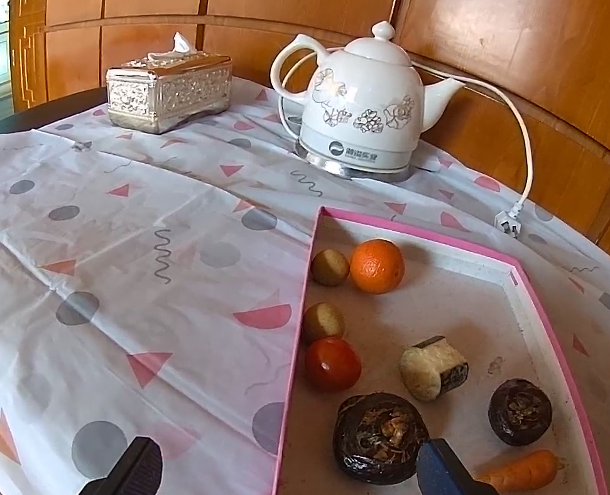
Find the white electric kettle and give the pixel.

(x=358, y=110)

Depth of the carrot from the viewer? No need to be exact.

about 15 centimeters

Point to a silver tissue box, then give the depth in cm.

(x=166, y=91), 47 centimeters

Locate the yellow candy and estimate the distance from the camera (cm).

I don't see the yellow candy anywhere in the frame.

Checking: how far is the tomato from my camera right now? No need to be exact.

about 19 centimeters

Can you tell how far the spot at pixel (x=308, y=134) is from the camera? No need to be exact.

about 46 centimeters

